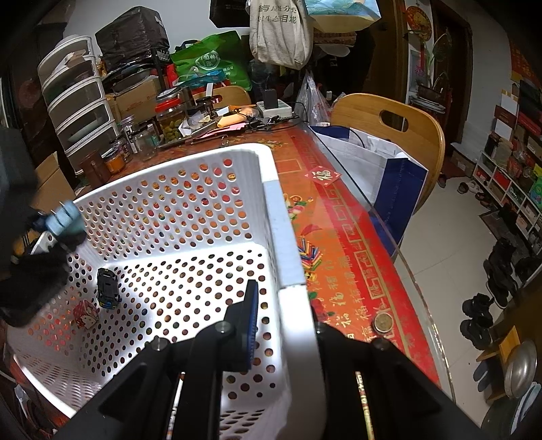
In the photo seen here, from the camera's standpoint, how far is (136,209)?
0.730ft

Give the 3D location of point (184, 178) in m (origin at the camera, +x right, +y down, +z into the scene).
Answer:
(-0.094, -0.057, 0.210)

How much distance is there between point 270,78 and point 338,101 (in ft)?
2.281

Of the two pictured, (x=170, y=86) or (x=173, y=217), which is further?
(x=170, y=86)

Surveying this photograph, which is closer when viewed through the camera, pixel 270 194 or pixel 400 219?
pixel 270 194

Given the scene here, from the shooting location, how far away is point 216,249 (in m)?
0.265

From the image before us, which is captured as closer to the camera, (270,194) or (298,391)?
(298,391)

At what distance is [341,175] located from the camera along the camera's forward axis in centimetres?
38.9

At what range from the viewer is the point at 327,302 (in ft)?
0.728

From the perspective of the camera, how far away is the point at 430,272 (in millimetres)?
1022

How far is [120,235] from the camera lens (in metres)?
0.241

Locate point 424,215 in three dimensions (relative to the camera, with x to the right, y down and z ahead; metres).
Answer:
(1.253, -0.128, 1.342)

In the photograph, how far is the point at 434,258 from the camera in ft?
3.531

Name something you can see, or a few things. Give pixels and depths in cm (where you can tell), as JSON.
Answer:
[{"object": "coin", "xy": [382, 321], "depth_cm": 18.8}, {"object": "little red-and-white patterned box", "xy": [86, 314]}, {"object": "adapter", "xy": [64, 215]}, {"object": "wooden chair", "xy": [396, 125]}, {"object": "red patterned tablecloth", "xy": [345, 237], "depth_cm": 28.3}, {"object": "small dark toy car", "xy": [107, 288], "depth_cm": 20.8}]

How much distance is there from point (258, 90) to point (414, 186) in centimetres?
113.1

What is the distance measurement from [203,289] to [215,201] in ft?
0.335

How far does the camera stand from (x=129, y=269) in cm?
25.5

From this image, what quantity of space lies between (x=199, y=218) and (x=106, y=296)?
0.556 feet
